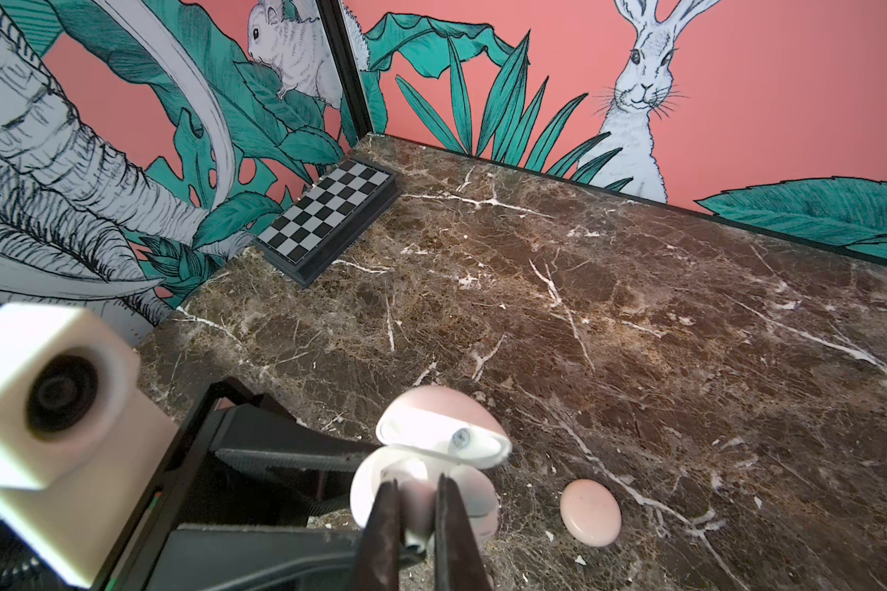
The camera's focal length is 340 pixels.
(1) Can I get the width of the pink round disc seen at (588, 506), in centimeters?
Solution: 4.9 cm
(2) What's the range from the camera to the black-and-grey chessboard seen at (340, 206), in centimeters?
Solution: 58.3 cm
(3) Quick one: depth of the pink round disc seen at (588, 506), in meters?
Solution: 0.308 m
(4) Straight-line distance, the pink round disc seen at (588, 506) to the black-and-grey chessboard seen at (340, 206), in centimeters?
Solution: 50.8 cm
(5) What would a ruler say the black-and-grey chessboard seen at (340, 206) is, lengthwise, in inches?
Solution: 9.7 in
